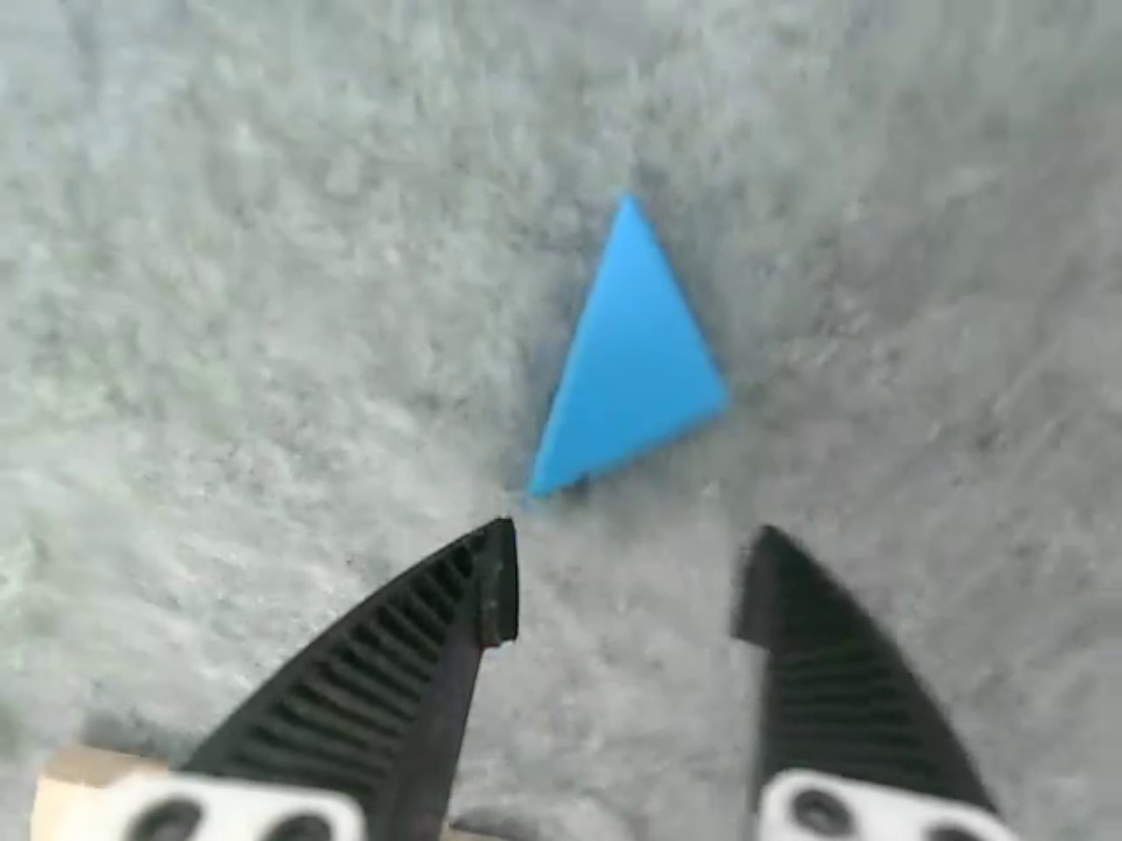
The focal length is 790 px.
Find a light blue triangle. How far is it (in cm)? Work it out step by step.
Location: (632, 360)
Opposite edges: (572, 343), (728, 393)
Apparent span = sqrt((728 - 572)^2 + (393 - 343)^2) = 164 px
Real span ≈ 2.4 cm
Depth = focal length * real span / apparent span = 790 * 2.4 / 164 = 11.6 cm
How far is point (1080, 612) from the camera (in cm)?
14.2
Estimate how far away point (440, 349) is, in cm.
12.5
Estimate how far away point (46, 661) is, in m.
0.143
